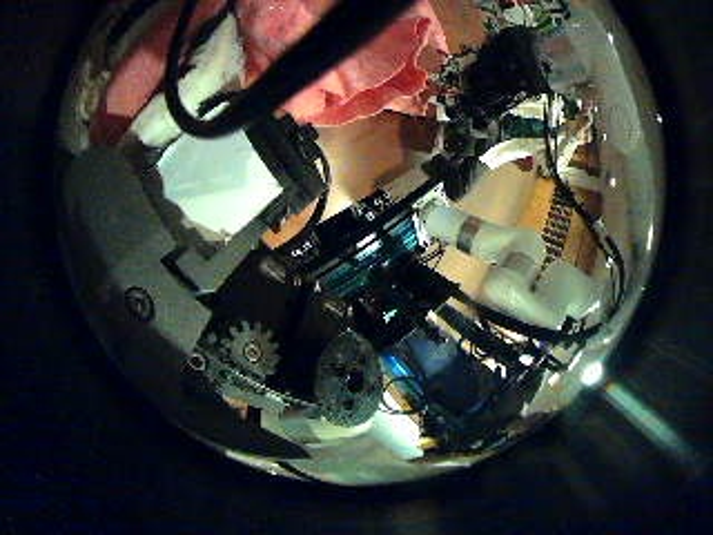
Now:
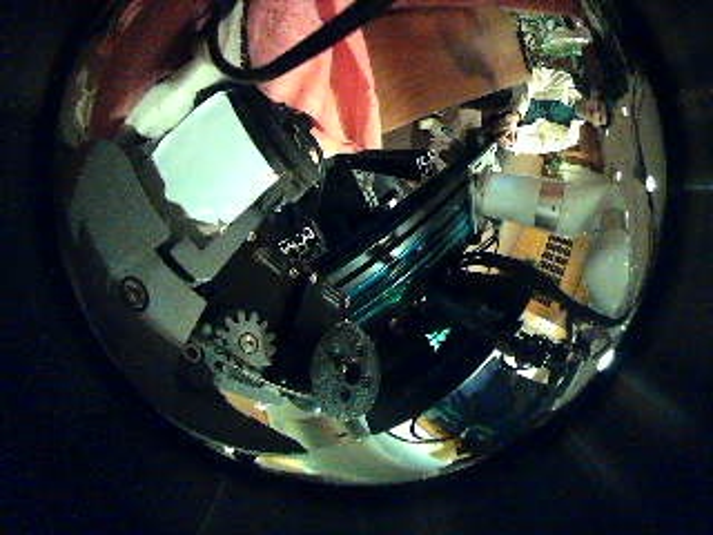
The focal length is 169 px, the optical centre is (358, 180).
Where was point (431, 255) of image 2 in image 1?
[386, 257]
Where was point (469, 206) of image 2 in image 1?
[414, 228]
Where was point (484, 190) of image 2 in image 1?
[426, 217]
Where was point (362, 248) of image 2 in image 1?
[336, 254]
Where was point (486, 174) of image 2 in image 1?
[429, 207]
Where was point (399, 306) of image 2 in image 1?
[363, 290]
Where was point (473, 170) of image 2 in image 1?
[415, 206]
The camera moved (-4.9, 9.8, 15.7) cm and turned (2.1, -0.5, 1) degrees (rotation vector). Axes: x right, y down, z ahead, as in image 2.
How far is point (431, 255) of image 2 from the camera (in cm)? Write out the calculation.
In image 1: (386, 257)
Lens distortion: too large to triangulate
Estimated depth ~ 25.7 cm
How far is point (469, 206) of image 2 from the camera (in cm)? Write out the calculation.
In image 1: (414, 228)
Lens distortion: too large to triangulate
Estimated depth ~ 28.5 cm
